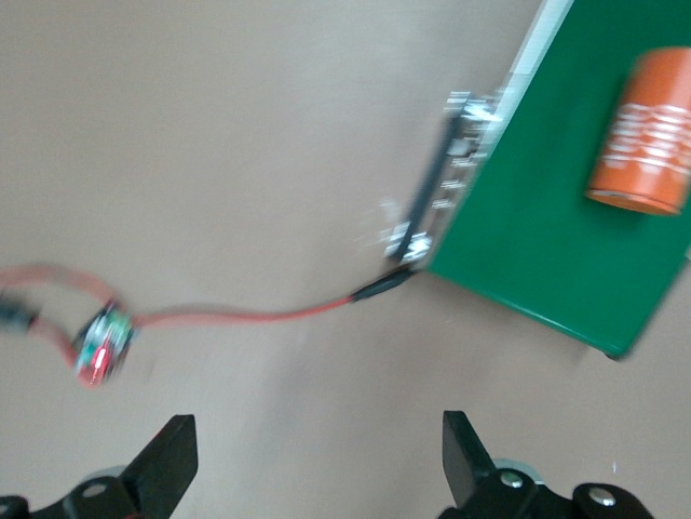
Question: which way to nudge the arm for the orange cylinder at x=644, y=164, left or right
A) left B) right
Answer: B

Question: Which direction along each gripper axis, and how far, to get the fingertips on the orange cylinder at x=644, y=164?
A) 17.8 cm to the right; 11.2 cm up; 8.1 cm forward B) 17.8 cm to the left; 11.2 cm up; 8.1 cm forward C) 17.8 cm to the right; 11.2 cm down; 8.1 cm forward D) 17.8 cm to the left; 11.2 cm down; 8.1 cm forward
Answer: A

